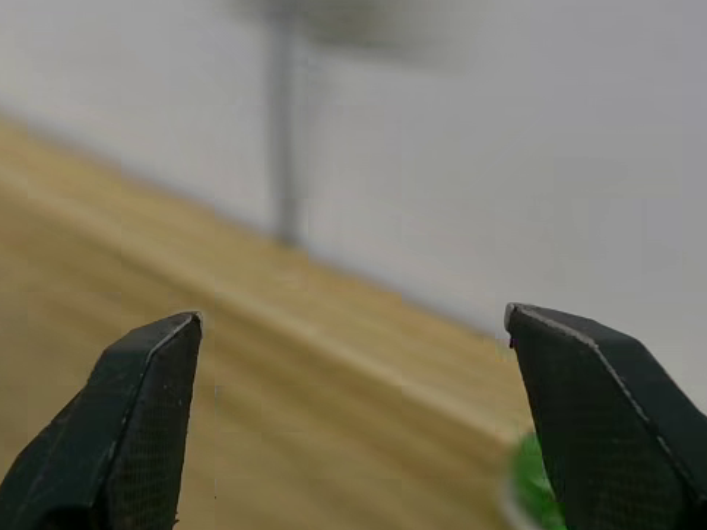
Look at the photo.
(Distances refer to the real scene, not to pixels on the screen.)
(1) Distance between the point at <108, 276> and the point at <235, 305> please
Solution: 7.8 centimeters.
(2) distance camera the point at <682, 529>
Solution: 6.2 centimeters.
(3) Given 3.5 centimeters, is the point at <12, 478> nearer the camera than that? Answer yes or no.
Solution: No.
